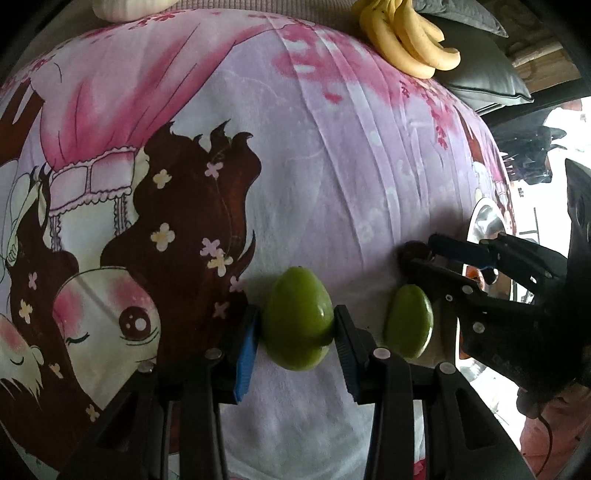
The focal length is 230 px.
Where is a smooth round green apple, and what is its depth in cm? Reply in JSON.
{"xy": [298, 315], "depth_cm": 10.5}
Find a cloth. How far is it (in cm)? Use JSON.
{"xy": [181, 157], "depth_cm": 11.7}
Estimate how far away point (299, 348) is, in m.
0.10
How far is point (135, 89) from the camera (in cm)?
9.9
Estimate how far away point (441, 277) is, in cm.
14.8
